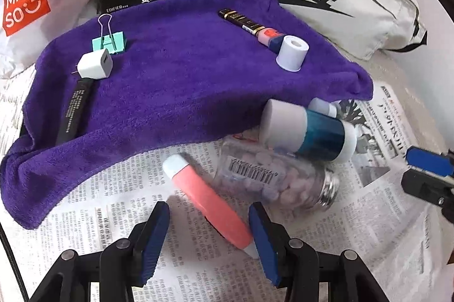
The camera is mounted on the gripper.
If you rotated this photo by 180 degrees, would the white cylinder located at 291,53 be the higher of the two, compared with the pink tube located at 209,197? no
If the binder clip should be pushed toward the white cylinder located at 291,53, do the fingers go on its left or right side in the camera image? left
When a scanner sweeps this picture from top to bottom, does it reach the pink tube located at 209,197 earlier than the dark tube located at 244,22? no
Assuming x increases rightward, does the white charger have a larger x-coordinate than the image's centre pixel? no
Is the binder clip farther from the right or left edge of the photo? right
